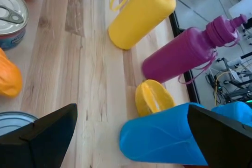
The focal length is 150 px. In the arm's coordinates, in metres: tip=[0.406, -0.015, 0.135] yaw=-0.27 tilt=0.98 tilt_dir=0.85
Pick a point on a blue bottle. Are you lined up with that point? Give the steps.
Blue bottle: at (169, 135)
Spot straight below the gripper: (70, 137)
Error right in the picture ≈ 0.082 m
Error up in the picture ≈ -0.005 m
Picture right, in the arm's axes = (cos(yaw), sin(yaw)) = (cos(-0.27), sin(-0.27)) = (0.964, -0.267)
Picture up, in the arm's axes = (-sin(yaw), cos(yaw)) = (0.267, 0.964)
Move = error right * picture right + error up * picture up = 0.082 * (0.964, -0.267) + (-0.005) * (0.267, 0.964) = (0.078, -0.027) m
Target = tip + move = (0.406, -0.015) + (0.078, -0.027) = (0.484, -0.042) m
Distance to move = sqrt(0.078^2 + (-0.027)^2) = 0.083 m
Lined up (within 0.02 m)? 0.083 >= 0.02, so no
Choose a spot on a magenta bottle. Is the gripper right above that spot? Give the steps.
Magenta bottle: at (183, 50)
Spot straight below the gripper: (70, 137)
Error right in the picture ≈ 0.155 m
Error up in the picture ≈ 0.153 m
Picture right, in the arm's axes = (cos(yaw), sin(yaw)) = (cos(-0.27), sin(-0.27)) = (0.964, -0.267)
Picture up, in the arm's axes = (-sin(yaw), cos(yaw)) = (0.267, 0.964)
Move = error right * picture right + error up * picture up = 0.155 * (0.964, -0.267) + 0.153 * (0.267, 0.964) = (0.190, 0.106) m
Target = tip + move = (0.406, -0.015) + (0.190, 0.106) = (0.596, 0.091) m
Distance to move = sqrt(0.190^2 + 0.106^2) = 0.218 m
Lined up (within 0.02 m)? 0.218 >= 0.02, so no
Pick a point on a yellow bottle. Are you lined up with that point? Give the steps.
Yellow bottle: at (141, 19)
Spot straight below the gripper: (70, 137)
Error right in the picture ≈ 0.072 m
Error up in the picture ≈ 0.201 m
Picture right, in the arm's axes = (cos(yaw), sin(yaw)) = (cos(-0.27), sin(-0.27)) = (0.964, -0.267)
Picture up, in the arm's axes = (-sin(yaw), cos(yaw)) = (0.267, 0.964)
Move = error right * picture right + error up * picture up = 0.072 * (0.964, -0.267) + 0.201 * (0.267, 0.964) = (0.123, 0.175) m
Target = tip + move = (0.406, -0.015) + (0.123, 0.175) = (0.529, 0.160) m
Distance to move = sqrt(0.123^2 + 0.175^2) = 0.214 m
Lined up (within 0.02 m)? 0.214 >= 0.02, so no
